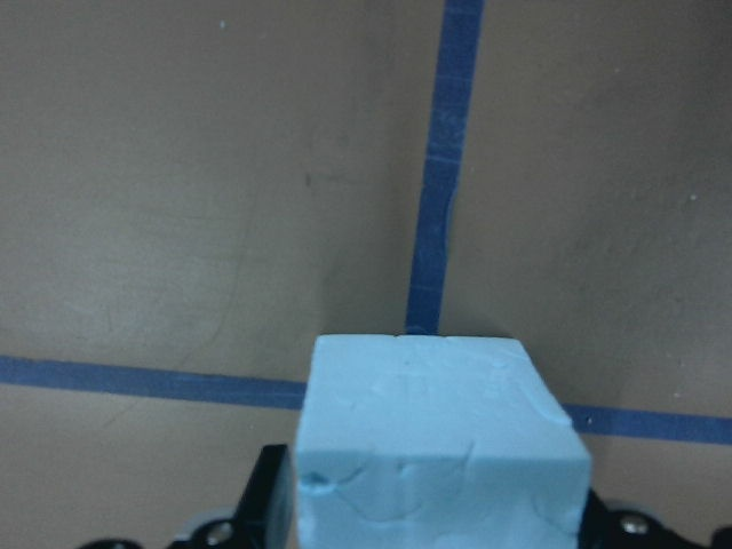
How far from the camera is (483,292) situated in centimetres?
15.8

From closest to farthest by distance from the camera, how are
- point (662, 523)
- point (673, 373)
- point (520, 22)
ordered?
point (662, 523), point (520, 22), point (673, 373)

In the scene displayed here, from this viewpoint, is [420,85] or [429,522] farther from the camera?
[420,85]

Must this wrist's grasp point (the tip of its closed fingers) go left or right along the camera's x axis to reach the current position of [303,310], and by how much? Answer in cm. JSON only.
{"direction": "left", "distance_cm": 3.1}

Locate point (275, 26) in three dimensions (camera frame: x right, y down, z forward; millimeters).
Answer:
(-24, -64, 136)

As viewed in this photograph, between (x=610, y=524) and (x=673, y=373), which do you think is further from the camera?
(x=673, y=373)

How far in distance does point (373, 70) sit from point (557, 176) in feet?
0.191

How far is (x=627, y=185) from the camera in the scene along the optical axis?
0.148 meters

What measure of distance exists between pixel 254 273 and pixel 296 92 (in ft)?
0.173

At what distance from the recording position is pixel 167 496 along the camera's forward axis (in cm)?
18.0

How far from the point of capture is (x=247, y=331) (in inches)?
6.37

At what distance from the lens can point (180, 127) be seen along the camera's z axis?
144 millimetres

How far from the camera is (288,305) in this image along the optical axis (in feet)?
0.523

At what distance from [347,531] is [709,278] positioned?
4.97 inches

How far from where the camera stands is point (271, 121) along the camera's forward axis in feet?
0.470

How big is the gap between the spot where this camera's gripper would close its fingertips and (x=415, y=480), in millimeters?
57

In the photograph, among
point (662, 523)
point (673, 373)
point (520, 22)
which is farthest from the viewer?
point (673, 373)

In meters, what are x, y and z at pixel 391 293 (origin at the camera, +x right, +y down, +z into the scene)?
(0.007, 0.006, 0.158)

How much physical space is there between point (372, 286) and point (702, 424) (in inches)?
4.60

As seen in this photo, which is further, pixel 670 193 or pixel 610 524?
pixel 670 193

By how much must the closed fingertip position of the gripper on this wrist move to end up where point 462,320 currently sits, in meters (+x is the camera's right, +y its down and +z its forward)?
(0.017, -0.044, 0.001)

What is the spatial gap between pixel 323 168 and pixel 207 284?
0.049m

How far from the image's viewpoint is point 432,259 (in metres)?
0.155

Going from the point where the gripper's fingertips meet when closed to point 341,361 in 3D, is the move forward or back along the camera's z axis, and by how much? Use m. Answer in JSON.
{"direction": "back", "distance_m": 0.019}

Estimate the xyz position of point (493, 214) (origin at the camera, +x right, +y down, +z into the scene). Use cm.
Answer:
(3.5, -1.7, 15.1)

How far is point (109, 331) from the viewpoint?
16.2 centimetres

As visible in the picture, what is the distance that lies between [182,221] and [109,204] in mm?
21
